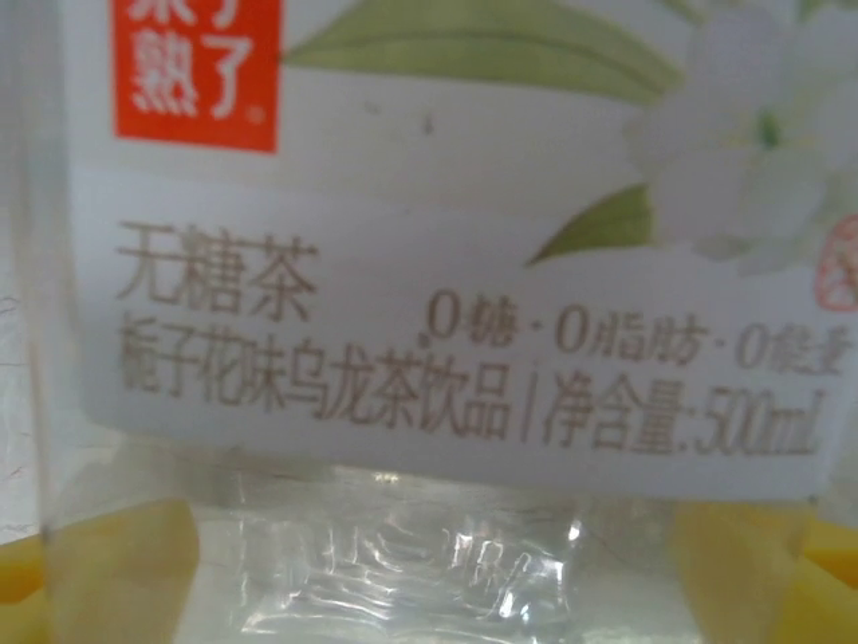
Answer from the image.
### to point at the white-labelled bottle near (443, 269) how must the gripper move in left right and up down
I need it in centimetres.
right by 0; up by 4

